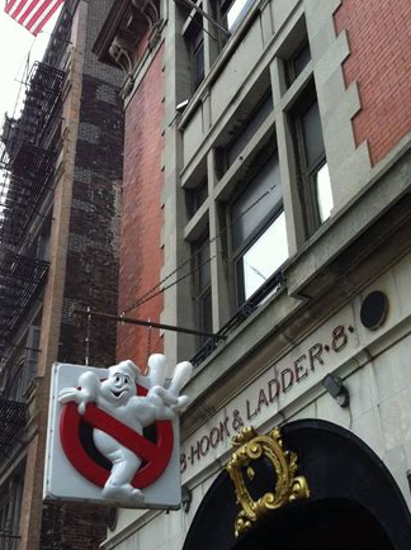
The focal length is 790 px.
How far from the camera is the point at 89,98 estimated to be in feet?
81.4

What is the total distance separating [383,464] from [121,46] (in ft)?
44.2

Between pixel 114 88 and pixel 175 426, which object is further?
pixel 114 88

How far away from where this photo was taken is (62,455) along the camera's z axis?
8089mm

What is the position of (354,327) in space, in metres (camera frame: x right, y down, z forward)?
(1.37, 0.48, 7.20)

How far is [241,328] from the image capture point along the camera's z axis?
9038mm

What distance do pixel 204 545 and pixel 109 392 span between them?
2.26m

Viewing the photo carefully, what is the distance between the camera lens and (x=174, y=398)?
871cm

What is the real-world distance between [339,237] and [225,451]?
10.5ft

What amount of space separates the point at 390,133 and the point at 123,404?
396 centimetres

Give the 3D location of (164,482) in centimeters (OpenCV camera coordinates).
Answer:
(-45, 225, 844)

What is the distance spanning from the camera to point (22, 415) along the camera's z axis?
19.4 m

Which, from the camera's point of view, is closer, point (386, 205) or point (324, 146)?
point (386, 205)

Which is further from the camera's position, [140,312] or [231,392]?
[140,312]

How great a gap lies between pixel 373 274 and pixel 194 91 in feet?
27.3

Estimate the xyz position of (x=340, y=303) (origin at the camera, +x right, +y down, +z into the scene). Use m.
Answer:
(1.28, 0.27, 7.45)

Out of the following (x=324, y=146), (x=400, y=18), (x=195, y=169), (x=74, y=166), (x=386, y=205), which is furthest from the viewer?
(x=74, y=166)

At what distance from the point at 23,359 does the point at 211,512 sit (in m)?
14.0

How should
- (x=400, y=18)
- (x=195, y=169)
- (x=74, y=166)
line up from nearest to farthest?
1. (x=400, y=18)
2. (x=195, y=169)
3. (x=74, y=166)

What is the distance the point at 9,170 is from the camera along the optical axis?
25478 millimetres

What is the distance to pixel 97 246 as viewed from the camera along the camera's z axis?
2216cm

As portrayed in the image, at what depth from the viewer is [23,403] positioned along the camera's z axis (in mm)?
19373

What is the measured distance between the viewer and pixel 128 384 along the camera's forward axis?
8631 mm
